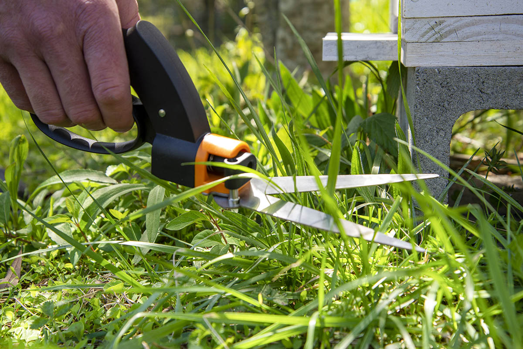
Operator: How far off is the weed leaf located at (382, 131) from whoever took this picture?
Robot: Around 609 millimetres.
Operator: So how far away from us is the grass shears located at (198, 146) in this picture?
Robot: Around 468 millimetres.
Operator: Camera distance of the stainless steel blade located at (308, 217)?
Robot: Approximately 433 millimetres.
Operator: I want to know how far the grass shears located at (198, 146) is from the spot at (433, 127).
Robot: Somewhere around 215 millimetres.
